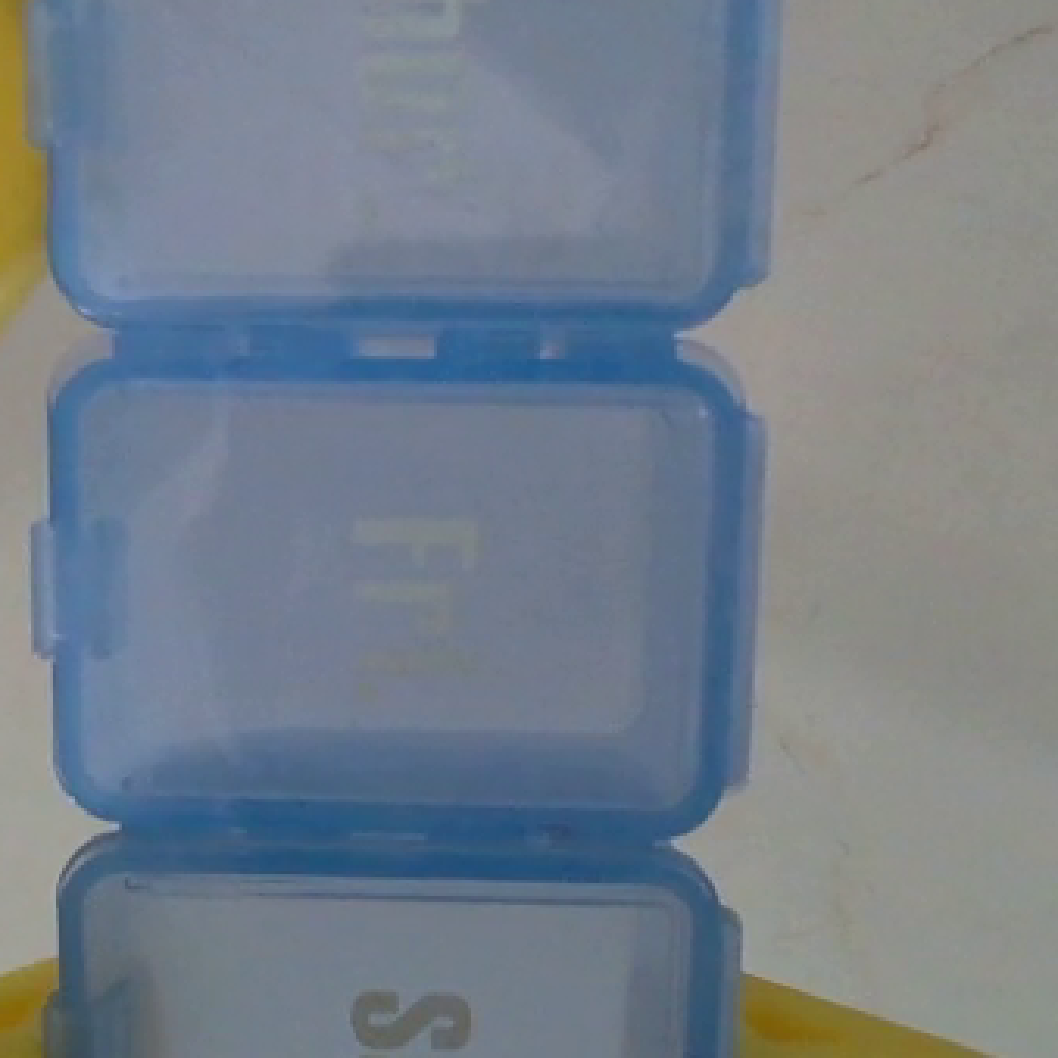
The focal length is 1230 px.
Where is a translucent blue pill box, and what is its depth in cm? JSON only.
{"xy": [407, 113], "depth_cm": 6.6}
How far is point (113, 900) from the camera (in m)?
0.07
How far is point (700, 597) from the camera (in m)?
0.07
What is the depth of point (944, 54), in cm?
19.1
